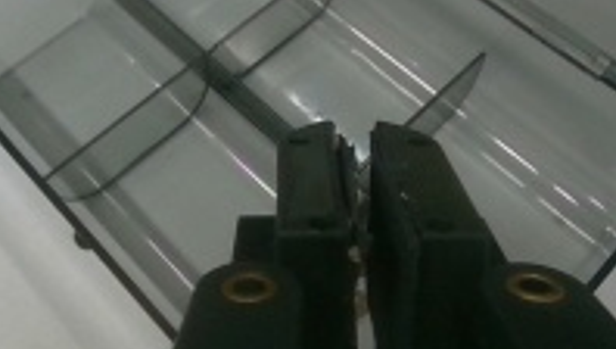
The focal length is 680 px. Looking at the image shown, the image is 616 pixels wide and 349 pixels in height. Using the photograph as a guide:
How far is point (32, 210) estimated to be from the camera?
207mm

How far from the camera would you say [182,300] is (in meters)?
0.194

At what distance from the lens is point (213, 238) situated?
0.202 meters

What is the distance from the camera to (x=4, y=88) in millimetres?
224

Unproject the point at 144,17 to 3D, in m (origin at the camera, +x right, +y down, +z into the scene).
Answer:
(-0.055, -0.053, 0.224)

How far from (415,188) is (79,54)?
0.578 ft

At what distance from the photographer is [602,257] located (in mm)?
198

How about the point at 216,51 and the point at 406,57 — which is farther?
the point at 406,57

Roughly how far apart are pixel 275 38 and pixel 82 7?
0.230 ft

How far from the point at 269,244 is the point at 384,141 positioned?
0.086ft

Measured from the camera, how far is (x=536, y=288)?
0.241 feet

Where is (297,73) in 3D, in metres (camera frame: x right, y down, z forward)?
(-0.004, -0.034, 0.227)

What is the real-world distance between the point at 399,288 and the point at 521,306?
17mm

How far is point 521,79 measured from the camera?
0.733 ft

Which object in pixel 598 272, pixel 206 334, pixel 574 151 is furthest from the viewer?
pixel 574 151

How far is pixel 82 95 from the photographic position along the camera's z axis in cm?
22.4

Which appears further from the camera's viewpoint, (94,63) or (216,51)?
(94,63)

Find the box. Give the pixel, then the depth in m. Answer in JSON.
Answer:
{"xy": [141, 66], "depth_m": 0.228}
